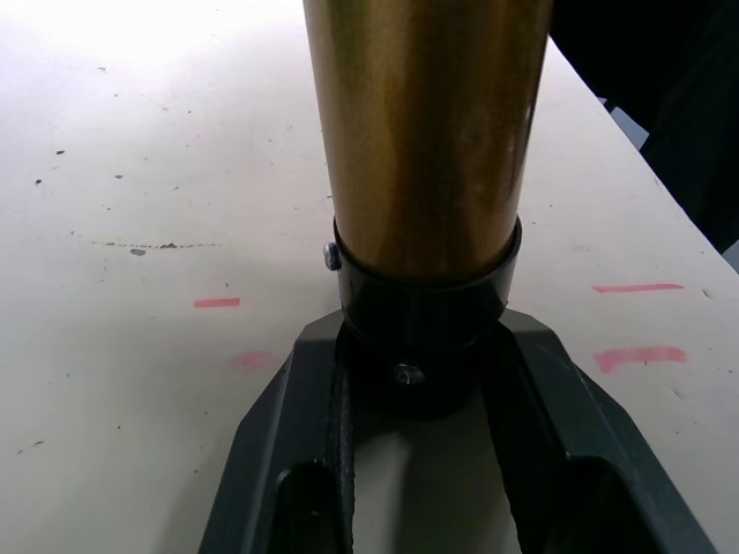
Find the depth of the spot at x=568, y=414. (Unit: mm) Leave out the unit. -> 62
Which one is more distant from the lens: the spot at x=155, y=493 or the spot at x=21, y=127? -> spot at x=21, y=127
Now determine: the spot at x=218, y=39 or the spot at x=293, y=317, which is farther from the camera? -> spot at x=218, y=39
Where along the depth axis is the spot at x=428, y=271, counting from the camera? (Unit: mm) Leave out the unit. -> 62
